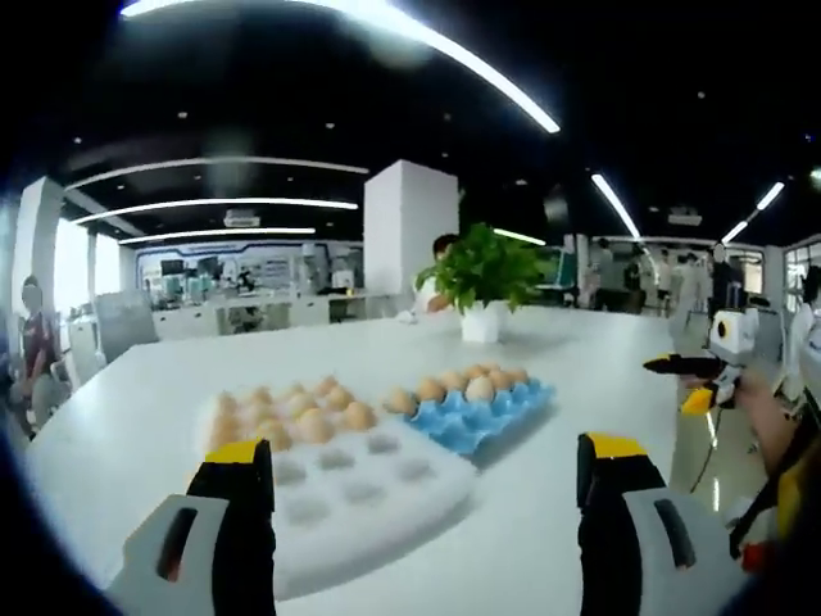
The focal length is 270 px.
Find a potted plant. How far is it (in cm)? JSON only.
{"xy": [489, 270], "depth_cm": 73.3}
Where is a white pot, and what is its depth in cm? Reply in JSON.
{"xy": [482, 324], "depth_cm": 81.7}
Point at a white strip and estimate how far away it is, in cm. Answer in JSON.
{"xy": [597, 179], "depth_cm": 327.0}
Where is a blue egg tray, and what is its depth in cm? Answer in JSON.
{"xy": [459, 424], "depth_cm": 29.0}
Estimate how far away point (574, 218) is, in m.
1.621
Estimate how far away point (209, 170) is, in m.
2.590
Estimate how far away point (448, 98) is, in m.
2.139
